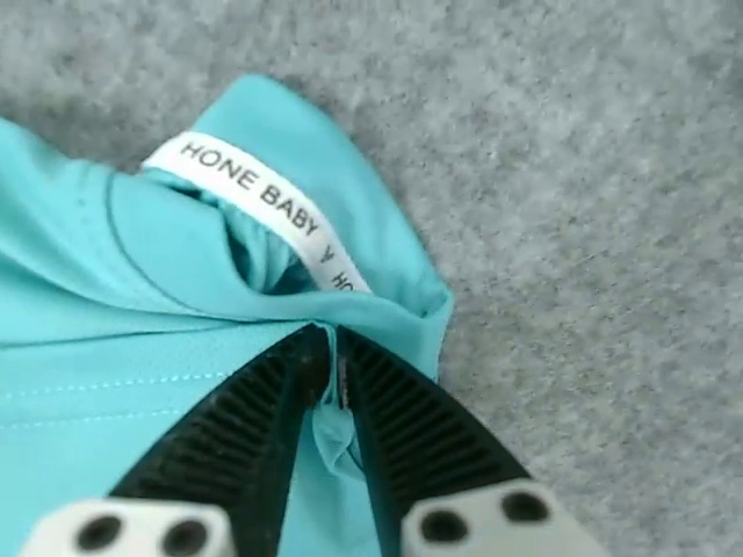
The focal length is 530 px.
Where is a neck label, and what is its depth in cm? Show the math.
Position in the image: (262, 203)
Edges: (168, 140), (359, 272)
Apparent size = sqrt((359 - 168)^2 + (272 - 140)^2) = 232 px
Real size ≈ 4.9 cm
Distance = focal length * real size / apparent size = 530 * 4.9 / 232 = 11.2 cm
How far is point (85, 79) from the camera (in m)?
0.11
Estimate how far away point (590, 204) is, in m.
0.13
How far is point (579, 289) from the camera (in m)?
0.13
